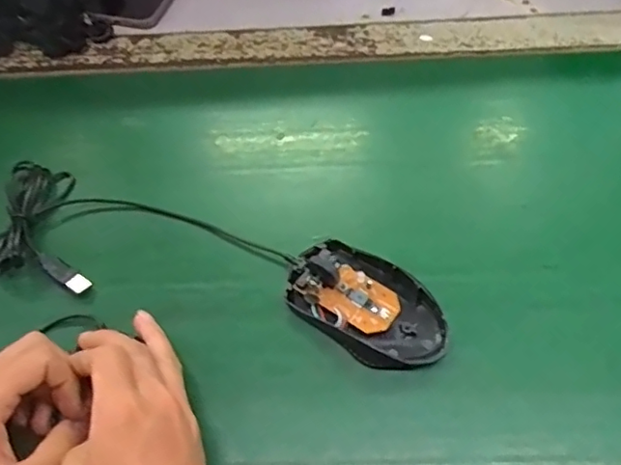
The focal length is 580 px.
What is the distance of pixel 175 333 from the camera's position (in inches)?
15.77

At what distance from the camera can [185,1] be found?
62.5 centimetres

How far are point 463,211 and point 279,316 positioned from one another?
1.088 ft

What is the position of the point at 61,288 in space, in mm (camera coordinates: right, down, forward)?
(-180, 41, 423)

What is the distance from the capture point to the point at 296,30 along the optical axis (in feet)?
1.830

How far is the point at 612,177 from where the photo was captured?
624mm

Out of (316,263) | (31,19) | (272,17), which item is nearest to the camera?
(316,263)

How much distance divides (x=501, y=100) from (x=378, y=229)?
0.186 meters

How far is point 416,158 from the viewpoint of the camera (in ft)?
1.949

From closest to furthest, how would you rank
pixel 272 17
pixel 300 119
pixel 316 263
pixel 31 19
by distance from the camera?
pixel 316 263
pixel 300 119
pixel 31 19
pixel 272 17

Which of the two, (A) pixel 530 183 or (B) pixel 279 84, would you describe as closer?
(B) pixel 279 84

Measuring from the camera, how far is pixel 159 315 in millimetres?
409

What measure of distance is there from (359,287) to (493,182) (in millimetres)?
299

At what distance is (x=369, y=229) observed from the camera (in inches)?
25.25

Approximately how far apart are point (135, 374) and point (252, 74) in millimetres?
314

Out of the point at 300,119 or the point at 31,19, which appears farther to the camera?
the point at 31,19

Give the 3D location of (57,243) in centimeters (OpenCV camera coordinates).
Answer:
(-19.5, 0.9, 45.2)

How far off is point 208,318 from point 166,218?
9.7 centimetres

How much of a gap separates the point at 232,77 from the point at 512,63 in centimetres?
26.3

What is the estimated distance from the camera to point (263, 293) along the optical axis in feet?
1.350

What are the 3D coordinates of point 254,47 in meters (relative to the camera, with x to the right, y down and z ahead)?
(-0.053, -0.177, 0.555)

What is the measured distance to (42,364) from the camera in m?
0.337

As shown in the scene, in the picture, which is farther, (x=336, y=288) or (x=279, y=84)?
(x=279, y=84)
